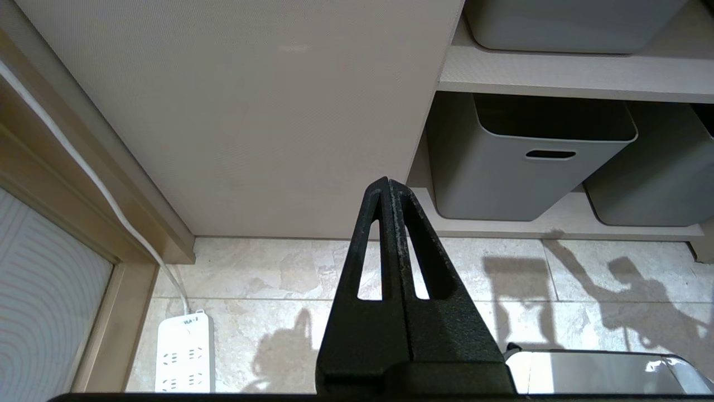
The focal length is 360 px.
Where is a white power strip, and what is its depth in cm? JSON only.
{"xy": [184, 347], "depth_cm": 68.2}
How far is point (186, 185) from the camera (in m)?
0.609
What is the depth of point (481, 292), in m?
0.796
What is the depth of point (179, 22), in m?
0.350
